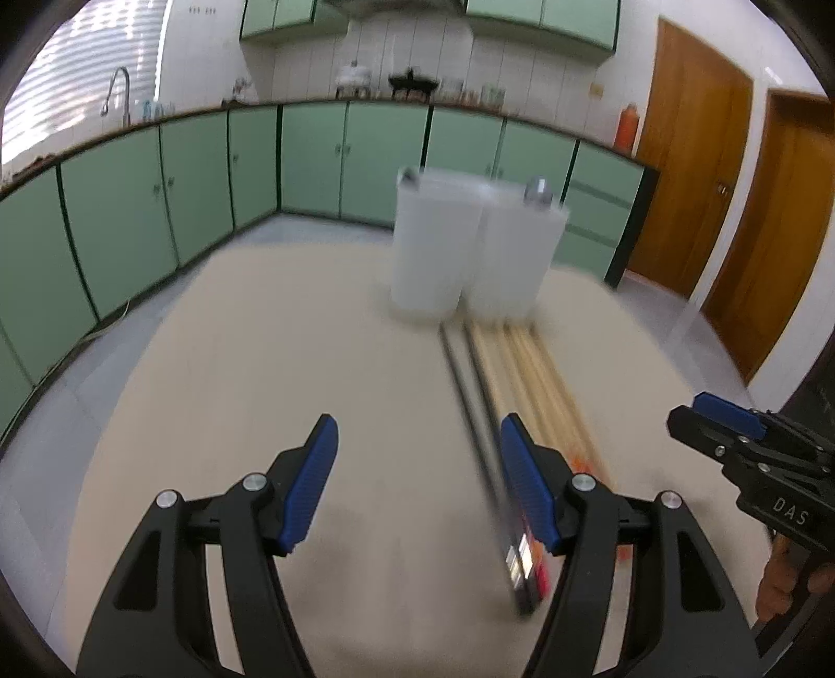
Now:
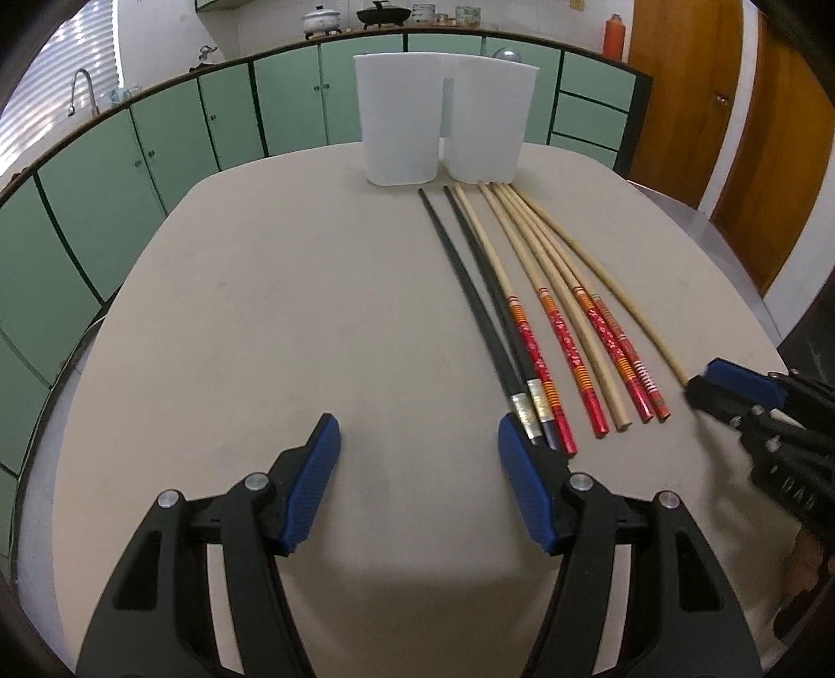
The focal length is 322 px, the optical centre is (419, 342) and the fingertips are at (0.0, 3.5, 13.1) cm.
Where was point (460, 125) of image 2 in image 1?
[486, 260]
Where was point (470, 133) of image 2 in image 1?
[494, 268]
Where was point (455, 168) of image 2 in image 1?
[475, 300]
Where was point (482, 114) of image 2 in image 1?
[510, 258]
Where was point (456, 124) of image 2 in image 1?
[483, 259]
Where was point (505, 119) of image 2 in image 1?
[530, 260]
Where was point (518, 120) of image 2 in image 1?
[542, 263]
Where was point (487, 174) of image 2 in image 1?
[503, 313]
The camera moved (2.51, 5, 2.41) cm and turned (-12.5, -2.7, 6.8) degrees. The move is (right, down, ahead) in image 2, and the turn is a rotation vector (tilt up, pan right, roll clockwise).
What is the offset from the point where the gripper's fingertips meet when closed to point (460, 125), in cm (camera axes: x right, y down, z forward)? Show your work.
Match in image 1: (486, 260)
Lens distortion: too large to triangulate
Depth by eye ~ 22.5 cm
Right of the camera ~ 3.4 cm
Down from the camera ~ -18.2 cm
From the fingertips = (right, down, depth) - fingertips = (3.4, -18.2, 22.5) - (0.0, 3.5, 13.1) = (3.4, -21.7, 9.4) cm
Between the fingers? no
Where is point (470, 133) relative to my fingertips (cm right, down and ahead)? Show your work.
Match in image 1: (494, 268)
Lens distortion: too large to triangulate
Depth by eye ~ 22.8 cm
Right of the camera ~ 4.3 cm
Down from the camera ~ -17.7 cm
From the fingertips = (right, down, depth) - fingertips = (4.3, -17.7, 22.8) - (0.0, 3.5, 13.1) = (4.3, -21.2, 9.7) cm
Between the fingers? no
